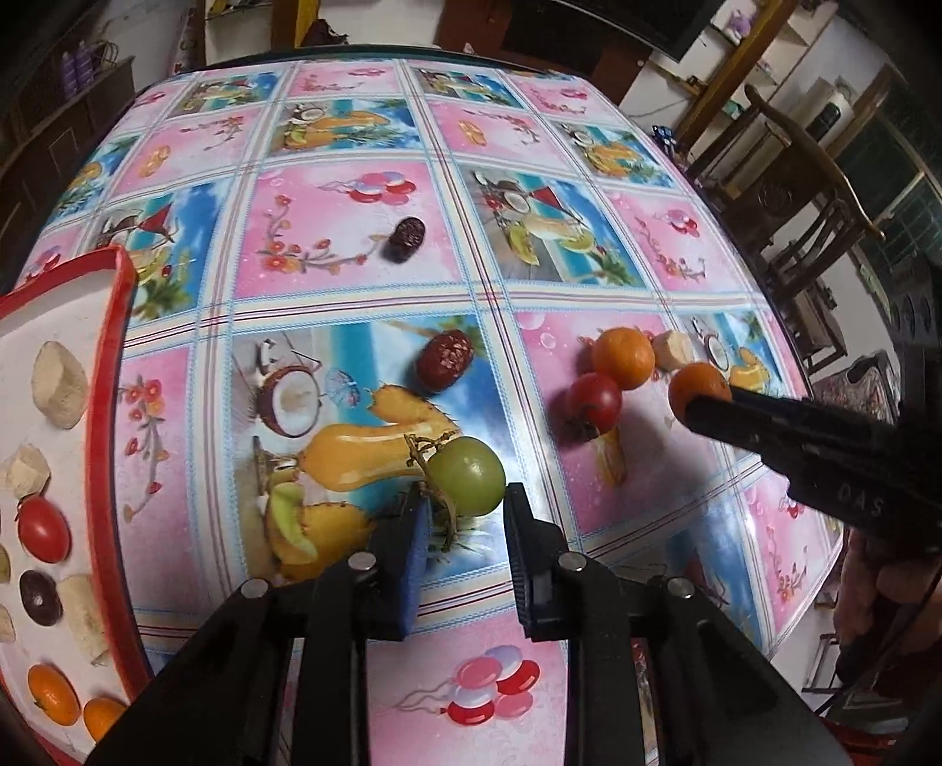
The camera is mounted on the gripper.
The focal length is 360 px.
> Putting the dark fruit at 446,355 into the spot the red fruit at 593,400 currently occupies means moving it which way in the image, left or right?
right
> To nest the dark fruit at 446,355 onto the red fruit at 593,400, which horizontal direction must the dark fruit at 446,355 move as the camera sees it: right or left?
right
